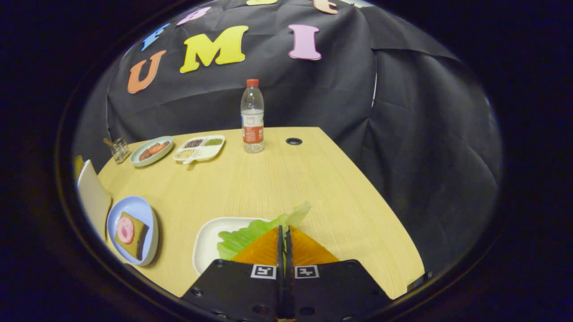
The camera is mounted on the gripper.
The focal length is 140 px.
**Question:** The spot at pixel 172,167 is how far from the white tray located at 207,243 (inches)?
**Answer:** 12.2 inches

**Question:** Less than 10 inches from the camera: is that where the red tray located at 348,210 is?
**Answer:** I don't see a red tray.

**Question:** How far is the spot at pixel 361,85 from me, looking through this camera (inches)?
**Answer:** 24.0 inches

